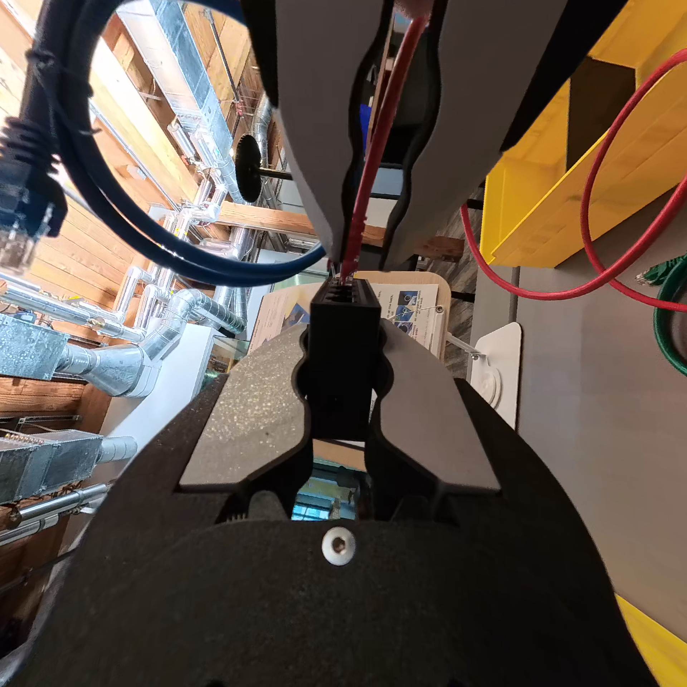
Relative to the camera, point (325, 403) sits at a depth of 0.11 metres.
The camera is separated from point (210, 69) by 3.57 metres.
Of point (180, 285) and point (29, 179), the camera is farther from point (180, 285).
The range from the camera to point (253, 96) is 4.22 metres.
Point (171, 365) appears at a camera distance of 2.81 metres.
